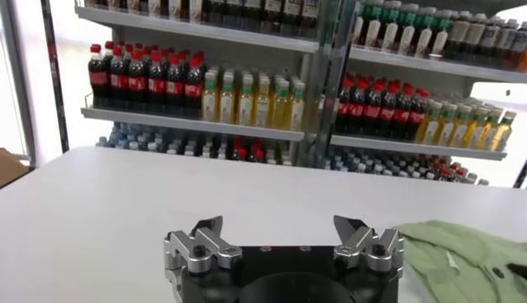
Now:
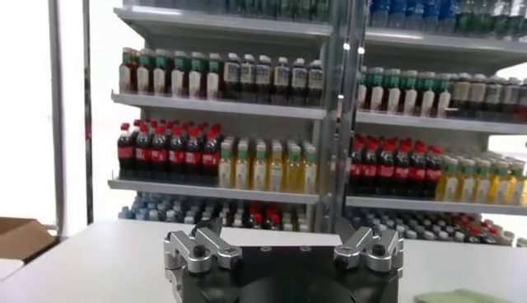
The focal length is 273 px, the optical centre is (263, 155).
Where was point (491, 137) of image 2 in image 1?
[476, 84]
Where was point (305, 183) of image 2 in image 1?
[292, 119]
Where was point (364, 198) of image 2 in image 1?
[348, 138]
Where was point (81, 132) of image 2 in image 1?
[43, 54]
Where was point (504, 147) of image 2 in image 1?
[485, 94]
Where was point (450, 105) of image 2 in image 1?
[445, 47]
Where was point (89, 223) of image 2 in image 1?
[64, 152]
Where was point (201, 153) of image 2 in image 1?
[183, 83]
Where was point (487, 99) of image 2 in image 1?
[482, 42]
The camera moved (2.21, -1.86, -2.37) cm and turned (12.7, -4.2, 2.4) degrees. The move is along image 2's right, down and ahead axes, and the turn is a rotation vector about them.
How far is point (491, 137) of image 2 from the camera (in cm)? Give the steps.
In image 1: (476, 84)
Lens distortion: small
Without the rotation = (476, 84) rotated by (-12.7, 4.2, -2.4) degrees = (499, 134)
Disparity in x = 499 - 491 = 8 px, too small to triangulate
Estimated depth ≈ 150.3 cm
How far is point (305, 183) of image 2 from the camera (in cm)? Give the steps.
In image 1: (292, 119)
Lens distortion: small
Without the rotation = (292, 119) rotated by (-12.7, 4.2, -2.4) degrees = (312, 178)
Disparity in x = 312 - 305 = 7 px, too small to triangulate
Estimated depth ≈ 116.5 cm
